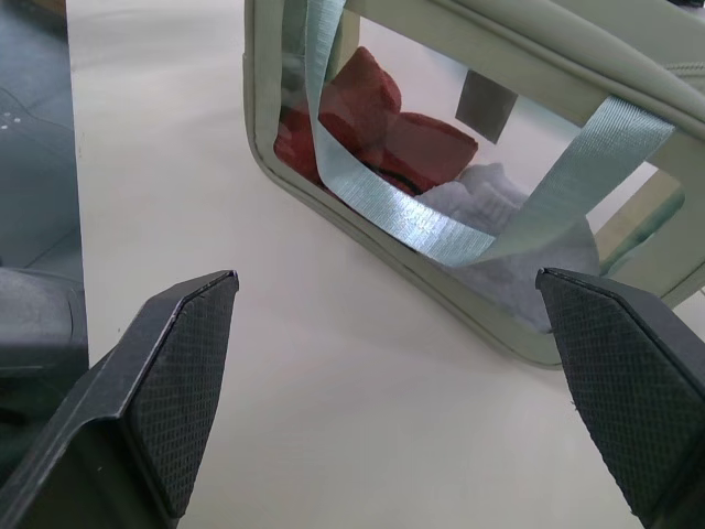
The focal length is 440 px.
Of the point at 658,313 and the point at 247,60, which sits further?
the point at 247,60

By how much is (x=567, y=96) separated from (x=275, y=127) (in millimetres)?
169

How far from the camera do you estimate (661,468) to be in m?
0.063

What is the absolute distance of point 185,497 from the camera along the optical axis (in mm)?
69

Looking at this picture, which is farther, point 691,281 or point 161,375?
point 691,281

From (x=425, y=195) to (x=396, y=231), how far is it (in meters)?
0.031

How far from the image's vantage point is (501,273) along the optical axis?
220 mm

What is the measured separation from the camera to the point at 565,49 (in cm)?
14.1

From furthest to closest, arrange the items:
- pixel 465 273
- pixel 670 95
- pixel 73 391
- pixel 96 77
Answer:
pixel 96 77 > pixel 465 273 > pixel 670 95 > pixel 73 391

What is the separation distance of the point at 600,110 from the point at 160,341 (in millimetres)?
152

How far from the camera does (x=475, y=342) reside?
0.246m

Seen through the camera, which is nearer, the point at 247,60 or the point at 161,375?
the point at 161,375

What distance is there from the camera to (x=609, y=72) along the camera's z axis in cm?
13.8

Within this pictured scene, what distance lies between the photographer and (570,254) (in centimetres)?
20.3

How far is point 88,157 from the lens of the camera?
0.965 ft

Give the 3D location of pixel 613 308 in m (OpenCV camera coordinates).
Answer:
(0.046, 0.008, 0.074)

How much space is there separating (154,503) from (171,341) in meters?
0.024

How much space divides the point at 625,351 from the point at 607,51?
11.2 centimetres

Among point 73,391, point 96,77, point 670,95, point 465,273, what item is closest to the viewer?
point 73,391

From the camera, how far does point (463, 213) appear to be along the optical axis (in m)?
0.228

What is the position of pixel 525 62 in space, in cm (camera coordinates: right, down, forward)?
(6.2, -7.0, 15.0)

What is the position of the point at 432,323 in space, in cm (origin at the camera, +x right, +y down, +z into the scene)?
(4.9, 3.4, 25.0)

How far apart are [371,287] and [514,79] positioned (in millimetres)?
140
